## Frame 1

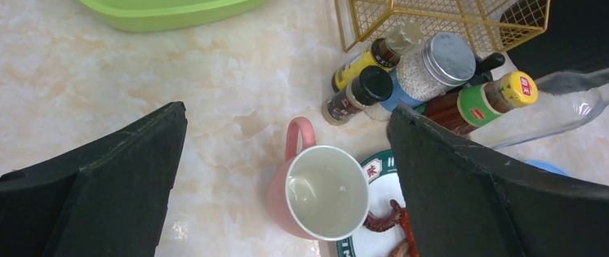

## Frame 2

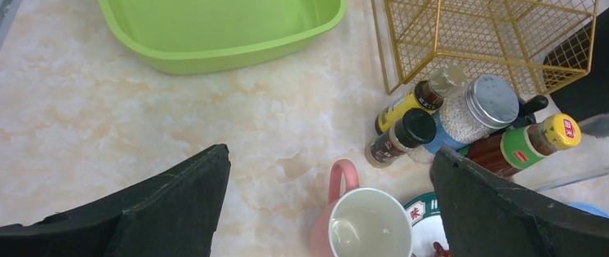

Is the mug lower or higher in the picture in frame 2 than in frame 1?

lower

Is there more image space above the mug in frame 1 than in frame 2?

no

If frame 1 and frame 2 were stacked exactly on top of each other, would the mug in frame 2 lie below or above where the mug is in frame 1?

below

